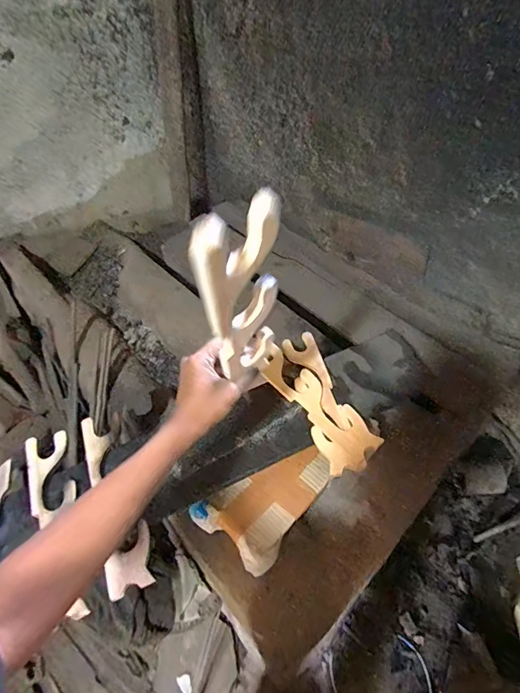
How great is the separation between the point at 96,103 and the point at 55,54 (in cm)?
18.4

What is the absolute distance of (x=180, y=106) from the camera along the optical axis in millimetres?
1355

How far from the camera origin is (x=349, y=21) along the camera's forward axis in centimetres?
99.4

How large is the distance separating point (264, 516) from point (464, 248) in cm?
84.9

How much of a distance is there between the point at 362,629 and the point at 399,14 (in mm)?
1581

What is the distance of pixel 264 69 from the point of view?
49.54 inches

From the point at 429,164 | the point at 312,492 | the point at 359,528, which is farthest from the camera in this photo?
the point at 429,164

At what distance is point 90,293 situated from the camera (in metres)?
1.35

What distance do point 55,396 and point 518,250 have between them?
1310 millimetres

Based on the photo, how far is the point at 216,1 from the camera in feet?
3.92

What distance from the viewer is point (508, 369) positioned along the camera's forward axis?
47.84 inches

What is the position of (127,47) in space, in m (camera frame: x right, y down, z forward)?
(-0.420, -0.951, 1.312)

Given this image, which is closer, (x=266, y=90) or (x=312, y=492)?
(x=312, y=492)

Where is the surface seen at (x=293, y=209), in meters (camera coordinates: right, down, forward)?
(0.115, -0.471, 1.437)

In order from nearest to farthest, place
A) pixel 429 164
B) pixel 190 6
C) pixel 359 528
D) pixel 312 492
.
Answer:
pixel 312 492 → pixel 359 528 → pixel 429 164 → pixel 190 6

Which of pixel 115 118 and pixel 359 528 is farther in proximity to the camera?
pixel 115 118

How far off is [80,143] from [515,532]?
5.965ft

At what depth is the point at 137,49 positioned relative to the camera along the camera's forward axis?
133.1 centimetres

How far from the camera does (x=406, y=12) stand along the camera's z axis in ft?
2.96

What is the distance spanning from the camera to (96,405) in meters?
1.07

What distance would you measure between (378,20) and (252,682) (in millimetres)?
1719

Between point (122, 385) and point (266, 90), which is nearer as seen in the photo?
point (122, 385)

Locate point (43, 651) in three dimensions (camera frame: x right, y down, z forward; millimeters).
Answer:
(-568, 801, 1165)
